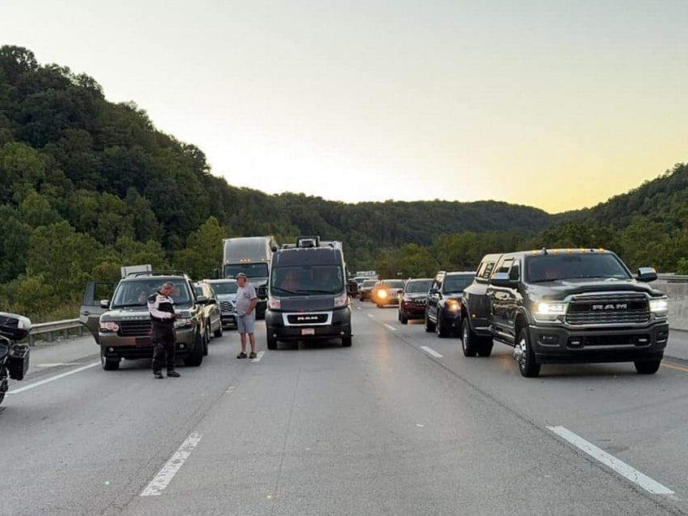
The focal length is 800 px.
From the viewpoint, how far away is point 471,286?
16993 millimetres

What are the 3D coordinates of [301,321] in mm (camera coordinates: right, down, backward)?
(-1034, 1542, -19550)

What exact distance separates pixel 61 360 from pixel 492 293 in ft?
32.8

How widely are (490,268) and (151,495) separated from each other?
36.8ft

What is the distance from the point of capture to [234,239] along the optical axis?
1619 inches

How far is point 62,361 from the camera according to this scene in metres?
18.1

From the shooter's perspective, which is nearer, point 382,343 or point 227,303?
point 382,343

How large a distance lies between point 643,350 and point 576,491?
6616 millimetres

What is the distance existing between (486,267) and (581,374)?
4.15 m

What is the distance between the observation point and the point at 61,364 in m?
17.4

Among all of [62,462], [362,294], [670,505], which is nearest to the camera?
[670,505]

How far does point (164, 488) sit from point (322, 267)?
14.7 metres

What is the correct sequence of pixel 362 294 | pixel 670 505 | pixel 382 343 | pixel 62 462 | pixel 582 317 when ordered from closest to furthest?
pixel 670 505 < pixel 62 462 < pixel 582 317 < pixel 382 343 < pixel 362 294

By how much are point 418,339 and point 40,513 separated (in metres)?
16.8

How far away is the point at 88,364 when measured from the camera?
17251 mm

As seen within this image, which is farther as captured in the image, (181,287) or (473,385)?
(181,287)

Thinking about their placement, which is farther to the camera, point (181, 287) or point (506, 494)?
point (181, 287)

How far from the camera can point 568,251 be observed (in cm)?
1411

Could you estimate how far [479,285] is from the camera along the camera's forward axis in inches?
653

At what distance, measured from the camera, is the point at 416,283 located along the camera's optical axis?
3098cm

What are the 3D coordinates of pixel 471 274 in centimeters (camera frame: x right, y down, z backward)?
(368, 48, -2313)

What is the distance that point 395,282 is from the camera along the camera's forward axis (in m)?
52.1

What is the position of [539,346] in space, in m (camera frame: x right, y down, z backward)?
(2.96, 1.34, -12.18)
